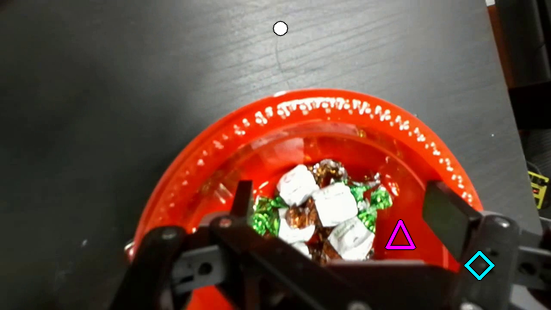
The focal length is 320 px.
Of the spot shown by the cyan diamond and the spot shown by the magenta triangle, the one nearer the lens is the spot shown by the cyan diamond.
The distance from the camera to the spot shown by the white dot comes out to 0.20 m.
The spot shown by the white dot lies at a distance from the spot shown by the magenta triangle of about 0.14 m.
